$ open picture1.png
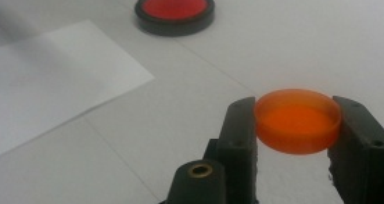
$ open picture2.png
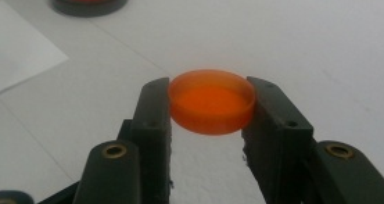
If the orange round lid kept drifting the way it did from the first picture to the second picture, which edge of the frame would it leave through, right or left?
left
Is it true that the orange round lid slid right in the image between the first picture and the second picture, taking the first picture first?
no
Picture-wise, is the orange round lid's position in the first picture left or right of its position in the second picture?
right
